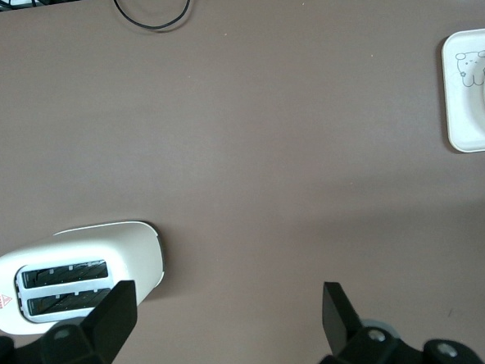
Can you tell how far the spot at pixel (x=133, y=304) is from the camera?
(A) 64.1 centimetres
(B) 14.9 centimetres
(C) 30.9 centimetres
(B) 14.9 centimetres
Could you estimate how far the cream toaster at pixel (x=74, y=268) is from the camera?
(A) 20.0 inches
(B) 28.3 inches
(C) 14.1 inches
(A) 20.0 inches
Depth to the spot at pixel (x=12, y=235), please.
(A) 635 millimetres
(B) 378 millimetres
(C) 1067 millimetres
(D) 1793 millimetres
(A) 635 millimetres
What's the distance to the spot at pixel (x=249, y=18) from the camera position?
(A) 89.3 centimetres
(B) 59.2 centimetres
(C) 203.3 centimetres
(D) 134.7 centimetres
(B) 59.2 centimetres
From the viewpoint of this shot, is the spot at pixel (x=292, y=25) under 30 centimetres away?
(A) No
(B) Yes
(A) No
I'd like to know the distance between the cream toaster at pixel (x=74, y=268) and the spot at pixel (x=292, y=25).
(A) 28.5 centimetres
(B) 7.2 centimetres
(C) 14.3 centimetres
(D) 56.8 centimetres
(D) 56.8 centimetres
